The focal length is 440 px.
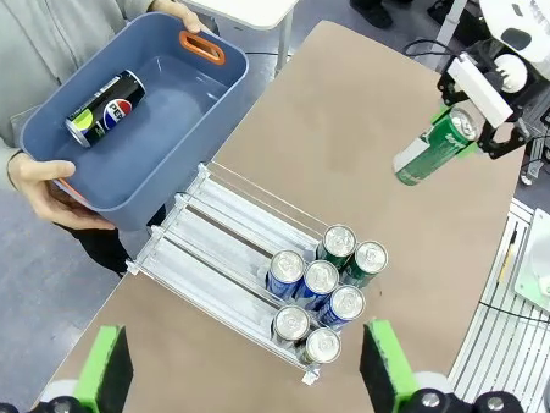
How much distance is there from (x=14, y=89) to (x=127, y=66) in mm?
182

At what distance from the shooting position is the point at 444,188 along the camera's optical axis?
876mm

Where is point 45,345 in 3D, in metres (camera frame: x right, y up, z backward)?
(-0.887, -0.550, -1.496)

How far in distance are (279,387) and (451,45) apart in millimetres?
2278

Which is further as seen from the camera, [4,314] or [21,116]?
[4,314]

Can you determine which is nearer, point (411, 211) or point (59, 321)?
point (411, 211)

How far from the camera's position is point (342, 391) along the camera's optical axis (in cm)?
70.4

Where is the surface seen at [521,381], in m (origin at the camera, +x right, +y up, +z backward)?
(0.573, -0.404, -0.848)

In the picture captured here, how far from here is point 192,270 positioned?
762 mm

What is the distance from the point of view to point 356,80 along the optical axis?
97.2cm

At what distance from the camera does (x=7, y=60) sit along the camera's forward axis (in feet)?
1.606

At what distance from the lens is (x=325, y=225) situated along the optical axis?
2.702ft

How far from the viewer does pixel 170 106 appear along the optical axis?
0.644 meters

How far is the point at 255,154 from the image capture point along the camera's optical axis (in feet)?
2.869

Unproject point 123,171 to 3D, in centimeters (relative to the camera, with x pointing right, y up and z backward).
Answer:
(-21.3, 4.9, -59.4)

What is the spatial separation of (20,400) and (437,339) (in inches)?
59.98

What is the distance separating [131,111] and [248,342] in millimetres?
424

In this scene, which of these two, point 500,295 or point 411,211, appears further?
point 500,295

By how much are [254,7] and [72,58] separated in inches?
23.85

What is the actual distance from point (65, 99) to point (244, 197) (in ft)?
1.270

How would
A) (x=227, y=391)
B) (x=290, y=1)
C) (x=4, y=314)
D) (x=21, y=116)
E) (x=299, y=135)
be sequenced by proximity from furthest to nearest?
(x=4, y=314) → (x=290, y=1) → (x=299, y=135) → (x=227, y=391) → (x=21, y=116)

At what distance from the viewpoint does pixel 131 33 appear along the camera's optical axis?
0.599 metres

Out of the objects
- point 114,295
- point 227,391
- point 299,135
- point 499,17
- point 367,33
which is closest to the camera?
point 499,17
